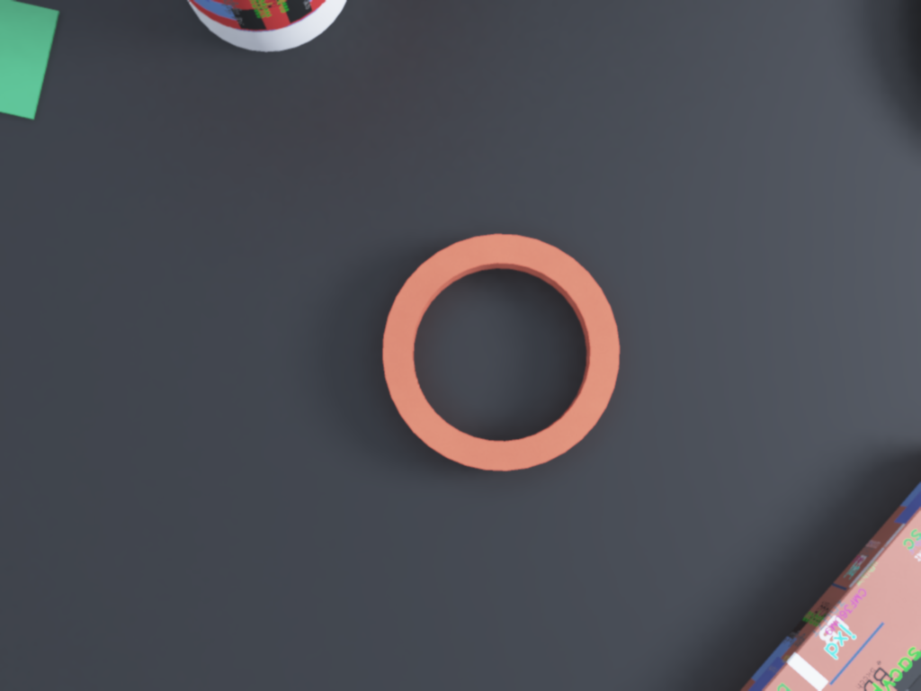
**For this image, determine the depth of pixel (74, 376).
[A] 67 inches [B] 16 inches [C] 138 inches [D] 33 inches**
[D] 33 inches

**Distance, pixel (695, 475) to pixel (580, 454)? A rough figure will do.**
2 inches

**If you measured straight from pixel (397, 318) to pixel (17, 193) with a ruler, what would you get?
[A] 3 inches [B] 7 inches**
[B] 7 inches

**How far away from the viewer does pixel (668, 414) sit?
[A] 33 inches [B] 66 inches [C] 132 inches**
[A] 33 inches

**Distance between pixel (74, 376) and pixel (414, 398) please
[A] 6 inches [B] 3 inches**
[A] 6 inches

